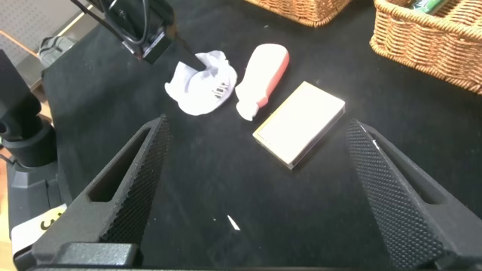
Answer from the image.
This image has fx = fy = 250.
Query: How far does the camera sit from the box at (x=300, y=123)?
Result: around 28.2 cm
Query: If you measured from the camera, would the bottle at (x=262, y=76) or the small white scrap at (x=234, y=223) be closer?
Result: the small white scrap
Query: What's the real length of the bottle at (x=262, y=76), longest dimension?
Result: around 11.4 cm
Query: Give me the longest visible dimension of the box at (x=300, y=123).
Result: around 9.7 cm
